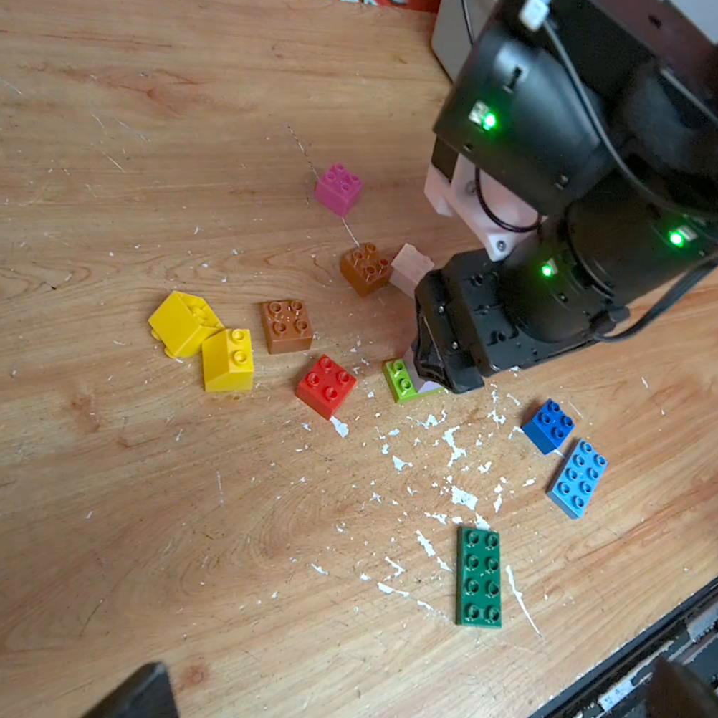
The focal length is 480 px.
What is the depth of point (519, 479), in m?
0.404
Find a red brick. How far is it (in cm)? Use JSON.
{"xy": [326, 383], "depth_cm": 35.6}
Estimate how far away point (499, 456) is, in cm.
40.6
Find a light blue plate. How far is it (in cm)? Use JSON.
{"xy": [580, 477], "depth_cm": 41.5}
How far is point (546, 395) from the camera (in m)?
0.448
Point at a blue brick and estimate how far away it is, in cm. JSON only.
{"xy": [548, 425], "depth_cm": 41.4}
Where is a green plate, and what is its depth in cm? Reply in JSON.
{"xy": [479, 578], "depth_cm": 35.0}
